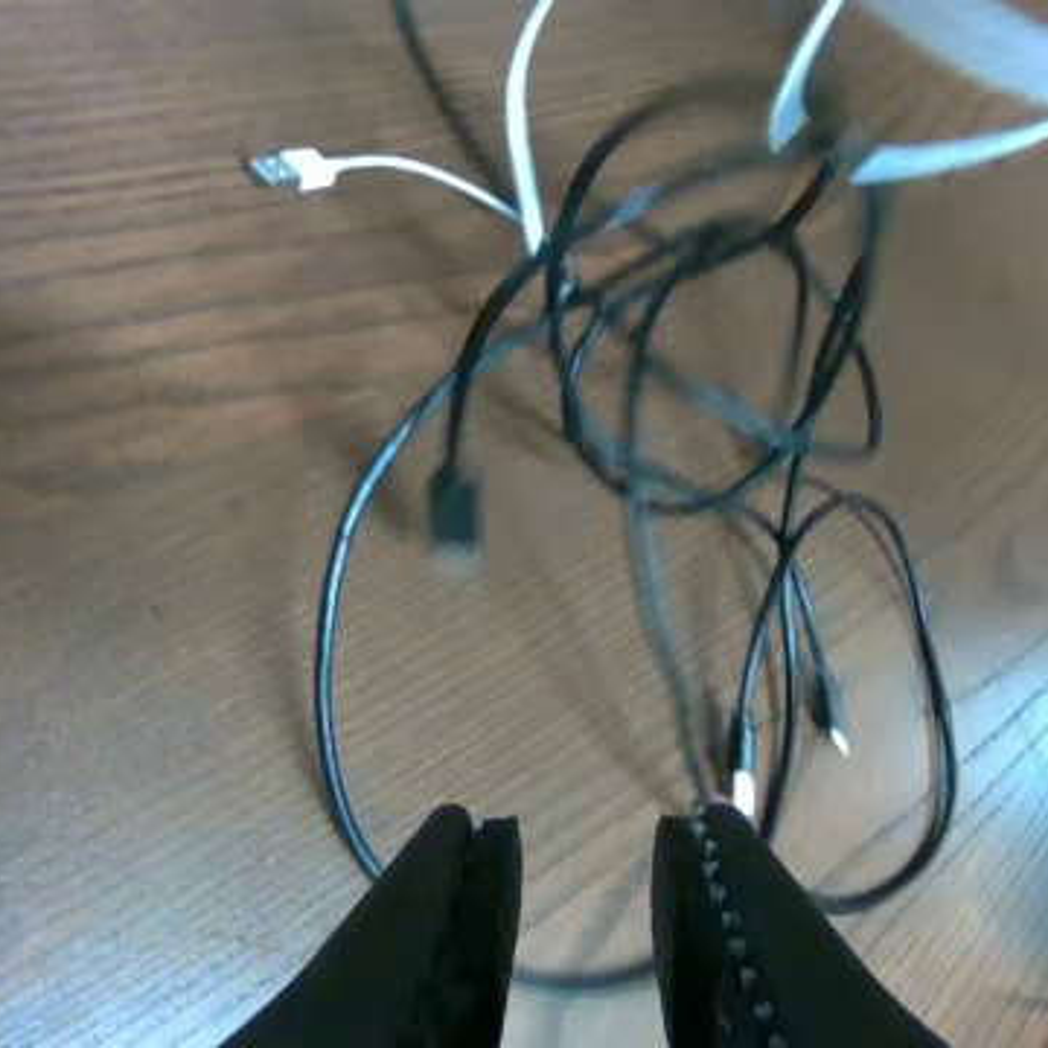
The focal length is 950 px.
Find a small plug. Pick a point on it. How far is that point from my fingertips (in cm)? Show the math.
Where the fingertips would meet: at (580, 860), depth ≈ 9.5 cm
Small plug: at (449, 490), depth ≈ 32.0 cm
Ahead = object depth - fingertip depth = 32.0 - 9.5 = 22.5 cm
Right of the fingertips ≈ -4.6 cm
Down from the fingertips ≈ -4.5 cm
Straight-line distance = √(ahead² + right² + down²) = √(22.5² + (-4.6)² + (-4.5)²) = 23.4 cm
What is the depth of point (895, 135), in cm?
52.7
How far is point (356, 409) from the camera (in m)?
0.31
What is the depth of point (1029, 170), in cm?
60.2
